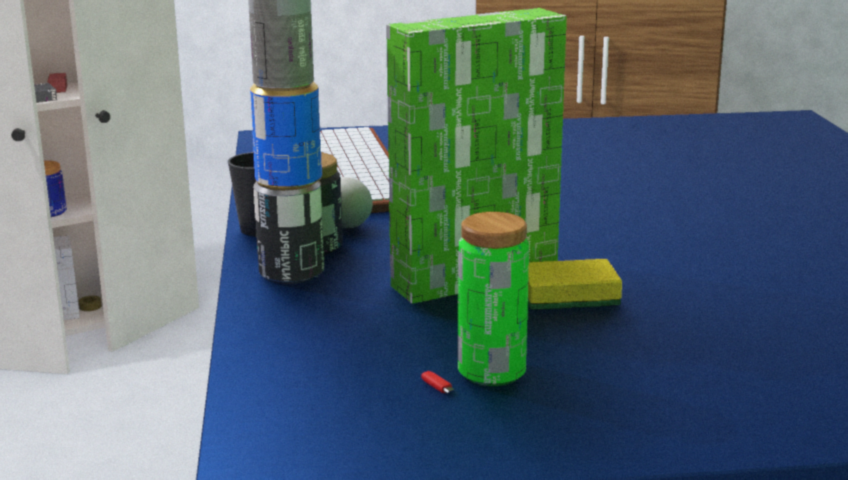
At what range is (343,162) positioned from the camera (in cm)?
171.0

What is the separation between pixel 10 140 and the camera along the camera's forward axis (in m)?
2.44

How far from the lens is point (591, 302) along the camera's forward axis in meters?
1.28

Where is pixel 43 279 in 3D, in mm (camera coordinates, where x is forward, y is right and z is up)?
(2546, -808, -84)

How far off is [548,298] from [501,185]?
0.13 m

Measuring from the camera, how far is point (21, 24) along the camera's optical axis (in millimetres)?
2346

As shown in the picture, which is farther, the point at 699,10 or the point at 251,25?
the point at 699,10

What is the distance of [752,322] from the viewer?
4.071ft

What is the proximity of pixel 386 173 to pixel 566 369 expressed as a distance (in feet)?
1.94

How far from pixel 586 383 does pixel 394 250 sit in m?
0.29

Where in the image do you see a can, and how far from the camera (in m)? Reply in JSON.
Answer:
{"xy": [289, 233], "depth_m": 1.317}

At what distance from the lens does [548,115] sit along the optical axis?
50.89 inches

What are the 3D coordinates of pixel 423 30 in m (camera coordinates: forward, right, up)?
(1.194, -0.001, 0.209)

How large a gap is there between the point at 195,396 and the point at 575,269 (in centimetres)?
141.9

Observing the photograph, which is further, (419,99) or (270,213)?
(270,213)

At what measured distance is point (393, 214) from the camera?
4.241ft

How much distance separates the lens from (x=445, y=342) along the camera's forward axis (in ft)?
3.94

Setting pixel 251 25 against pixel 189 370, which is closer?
pixel 251 25
